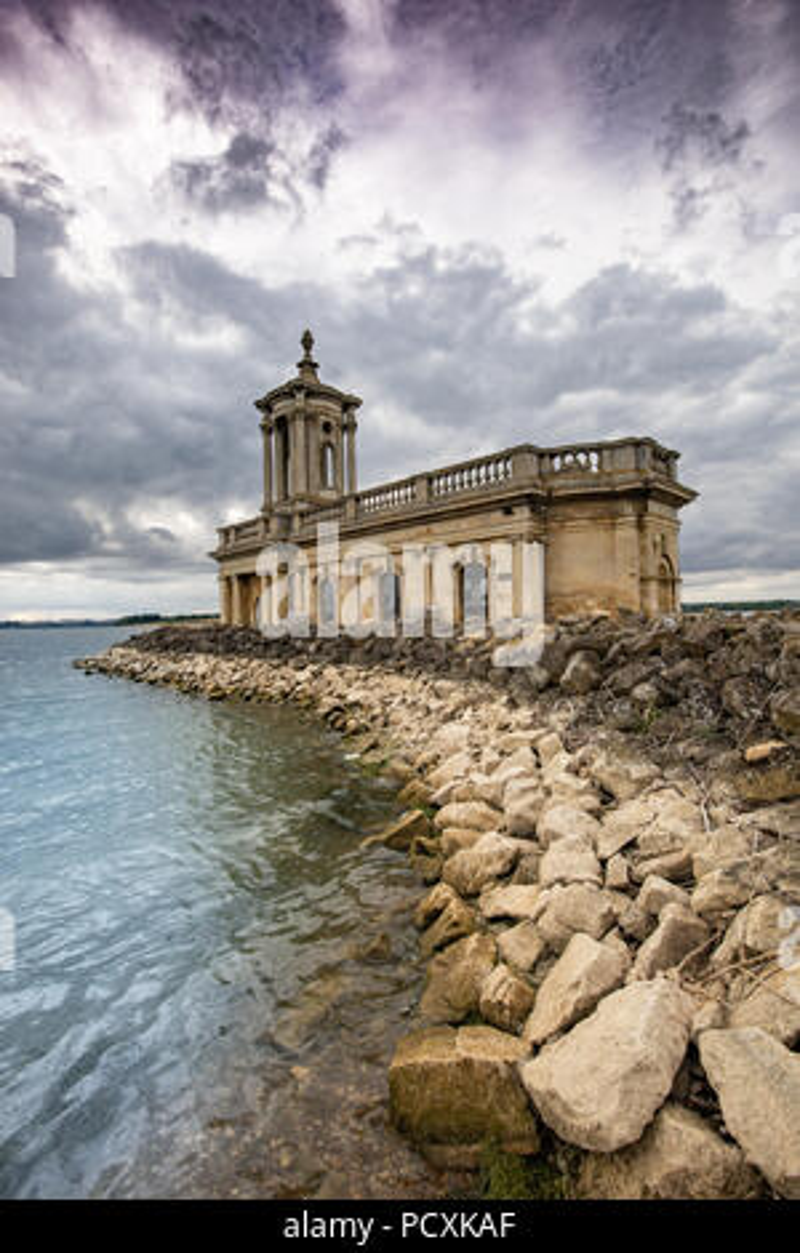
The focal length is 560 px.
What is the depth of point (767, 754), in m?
4.855
